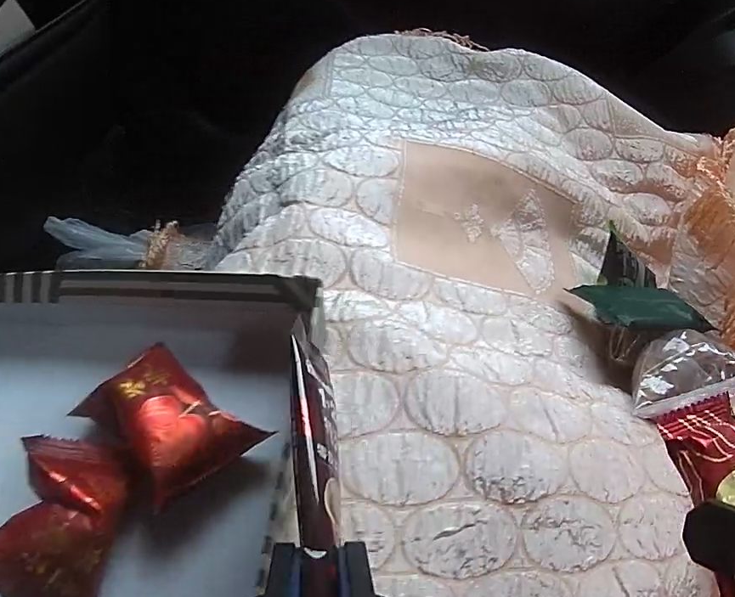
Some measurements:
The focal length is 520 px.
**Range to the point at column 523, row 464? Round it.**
about 19 centimetres

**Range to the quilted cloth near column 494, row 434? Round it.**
about 20 centimetres

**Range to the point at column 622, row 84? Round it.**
about 55 centimetres

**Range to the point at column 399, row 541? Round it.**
about 17 centimetres

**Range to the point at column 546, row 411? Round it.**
about 22 centimetres

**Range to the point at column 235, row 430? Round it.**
about 17 centimetres

